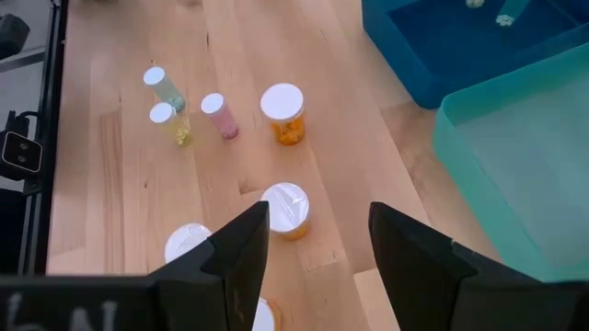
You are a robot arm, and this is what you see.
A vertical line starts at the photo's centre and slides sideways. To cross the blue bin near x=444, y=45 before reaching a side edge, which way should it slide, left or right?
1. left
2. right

2

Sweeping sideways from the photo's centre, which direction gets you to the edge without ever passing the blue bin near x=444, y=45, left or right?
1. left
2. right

1

